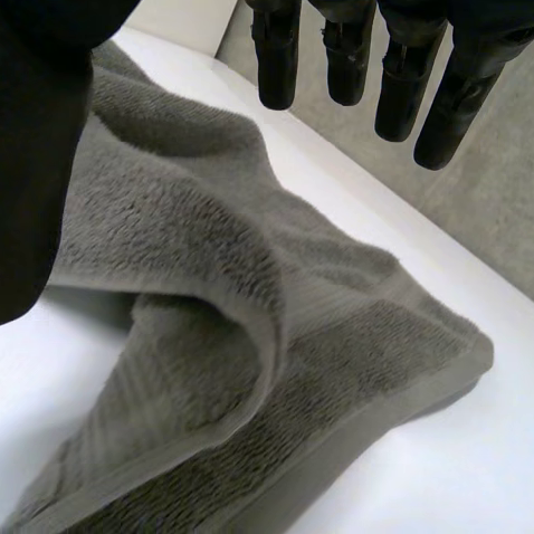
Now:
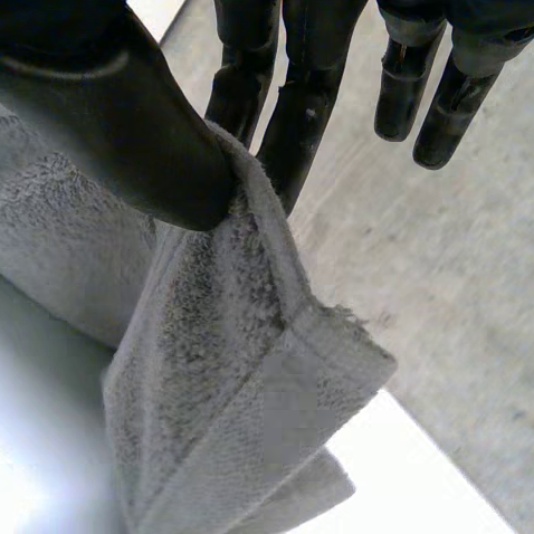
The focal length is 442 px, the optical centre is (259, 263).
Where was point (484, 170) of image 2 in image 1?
out of view
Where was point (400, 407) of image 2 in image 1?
out of view
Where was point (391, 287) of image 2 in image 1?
out of view
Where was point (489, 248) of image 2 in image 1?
out of view
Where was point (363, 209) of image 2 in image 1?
[532, 135]
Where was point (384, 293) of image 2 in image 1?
out of view
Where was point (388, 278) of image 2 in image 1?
out of view
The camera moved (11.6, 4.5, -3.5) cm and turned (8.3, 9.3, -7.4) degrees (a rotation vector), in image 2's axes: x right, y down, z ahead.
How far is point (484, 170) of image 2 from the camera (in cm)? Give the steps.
Match in image 1: out of view, so can't triangulate
Depth ≈ 60.0 cm
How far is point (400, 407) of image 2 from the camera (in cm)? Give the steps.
Match in image 1: out of view, so can't triangulate
Depth ≈ 61.8 cm
